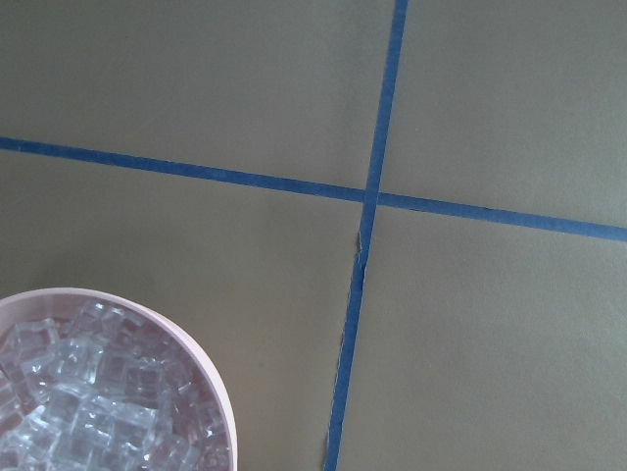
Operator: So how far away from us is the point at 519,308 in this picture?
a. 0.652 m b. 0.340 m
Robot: b
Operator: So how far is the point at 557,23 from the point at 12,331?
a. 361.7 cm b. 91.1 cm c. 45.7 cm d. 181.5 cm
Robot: c
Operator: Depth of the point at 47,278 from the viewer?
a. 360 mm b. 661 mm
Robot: a
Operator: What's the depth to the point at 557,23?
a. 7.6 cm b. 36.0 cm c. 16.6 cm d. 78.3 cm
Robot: b
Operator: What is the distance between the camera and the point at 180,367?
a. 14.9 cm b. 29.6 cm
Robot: b
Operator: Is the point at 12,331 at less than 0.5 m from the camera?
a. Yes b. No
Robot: a
